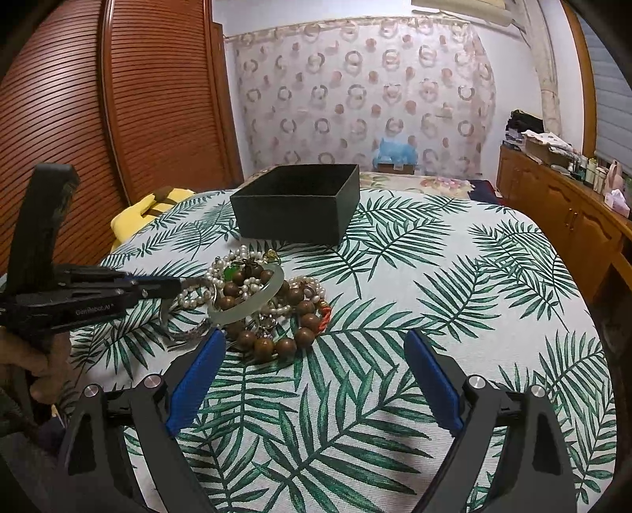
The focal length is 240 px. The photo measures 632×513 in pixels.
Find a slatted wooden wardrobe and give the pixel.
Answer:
(119, 118)

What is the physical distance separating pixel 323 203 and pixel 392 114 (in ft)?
6.55

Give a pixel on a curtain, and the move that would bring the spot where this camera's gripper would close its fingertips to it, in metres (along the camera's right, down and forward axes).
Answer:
(363, 91), offset (0.411, -1.494, 1.487)

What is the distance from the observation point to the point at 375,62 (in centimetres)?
142.0

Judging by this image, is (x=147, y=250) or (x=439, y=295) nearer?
(x=439, y=295)

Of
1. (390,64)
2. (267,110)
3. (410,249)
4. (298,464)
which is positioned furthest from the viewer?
(267,110)

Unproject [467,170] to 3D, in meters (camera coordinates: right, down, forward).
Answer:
(1.318, -0.826, 1.686)

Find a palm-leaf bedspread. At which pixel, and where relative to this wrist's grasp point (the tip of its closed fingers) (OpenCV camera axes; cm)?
(435, 276), offset (10.7, -2.7, 7.1)

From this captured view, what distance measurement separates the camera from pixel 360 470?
0.300 feet

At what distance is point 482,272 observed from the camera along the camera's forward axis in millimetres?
196

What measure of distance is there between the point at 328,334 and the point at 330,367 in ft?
0.09

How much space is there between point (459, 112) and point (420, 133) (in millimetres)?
408

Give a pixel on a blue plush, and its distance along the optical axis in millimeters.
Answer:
(397, 152), 1762 millimeters

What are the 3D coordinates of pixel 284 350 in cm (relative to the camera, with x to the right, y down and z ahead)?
(-1.9, 5.4, 14.8)

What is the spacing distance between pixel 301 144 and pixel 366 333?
7.248 ft

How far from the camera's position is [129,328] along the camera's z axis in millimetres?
185

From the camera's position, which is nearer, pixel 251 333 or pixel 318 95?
pixel 251 333

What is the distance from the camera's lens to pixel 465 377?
70 millimetres

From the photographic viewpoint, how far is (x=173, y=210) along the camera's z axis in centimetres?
43.1

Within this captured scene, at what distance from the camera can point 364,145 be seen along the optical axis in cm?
190.6

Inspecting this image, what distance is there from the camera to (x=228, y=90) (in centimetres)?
173.7
